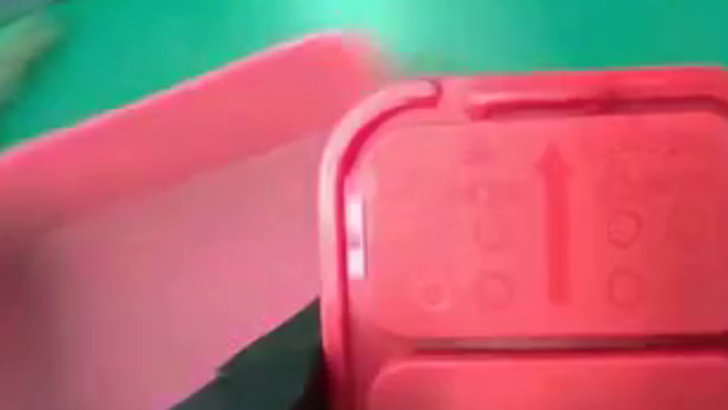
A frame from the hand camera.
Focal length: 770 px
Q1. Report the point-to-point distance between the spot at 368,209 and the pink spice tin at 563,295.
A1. 23 millimetres.

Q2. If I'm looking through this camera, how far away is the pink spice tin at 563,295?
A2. 83 millimetres.

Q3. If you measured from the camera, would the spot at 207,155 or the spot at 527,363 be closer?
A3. The spot at 527,363.

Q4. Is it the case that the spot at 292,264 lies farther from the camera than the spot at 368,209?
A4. Yes.

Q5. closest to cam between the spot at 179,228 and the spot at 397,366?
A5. The spot at 397,366.

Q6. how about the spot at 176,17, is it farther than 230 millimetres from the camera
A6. Yes.

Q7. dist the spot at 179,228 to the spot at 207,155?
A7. 41 millimetres.

